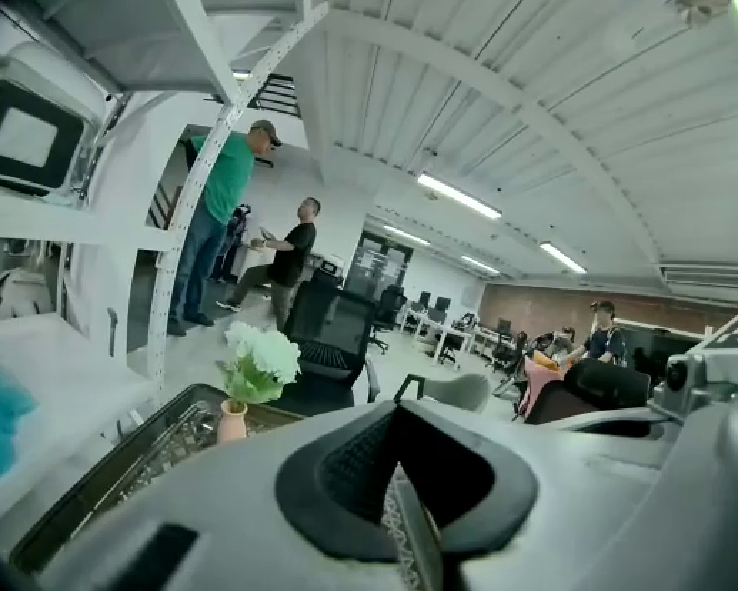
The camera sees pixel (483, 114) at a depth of 1496 millimetres.
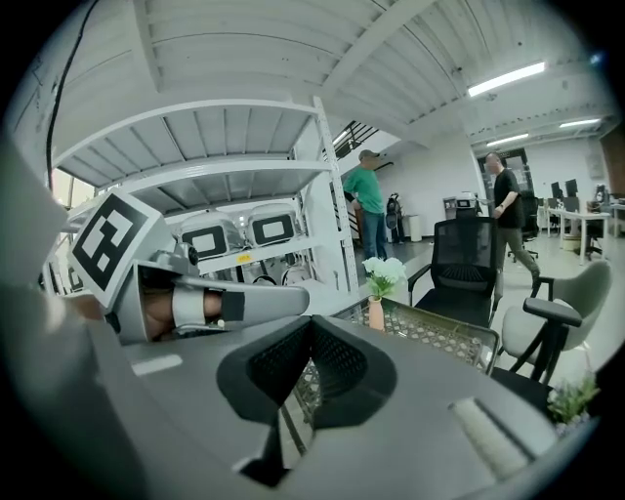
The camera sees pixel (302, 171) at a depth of 840 millimetres.
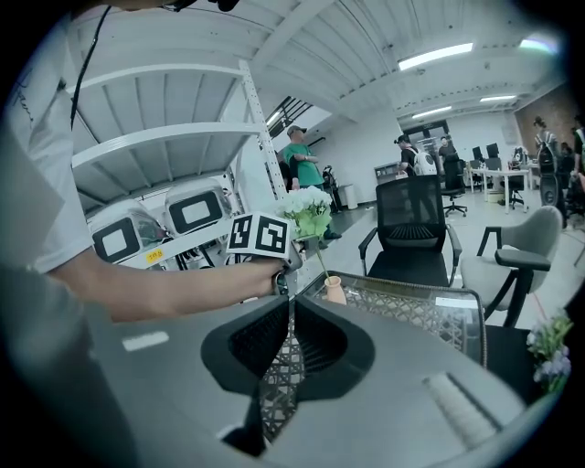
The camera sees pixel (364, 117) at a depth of 2937 millimetres.
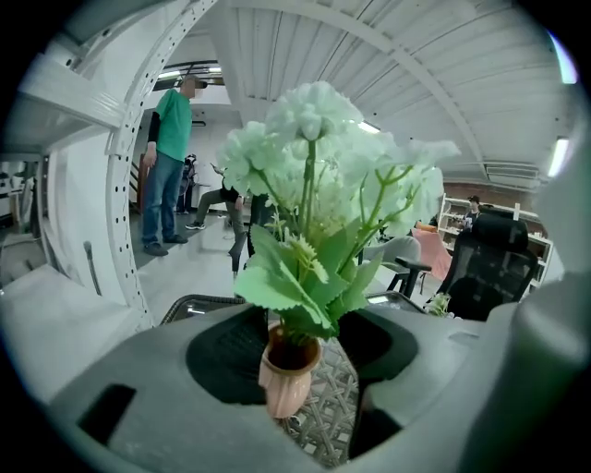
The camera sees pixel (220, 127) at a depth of 2840 millimetres.
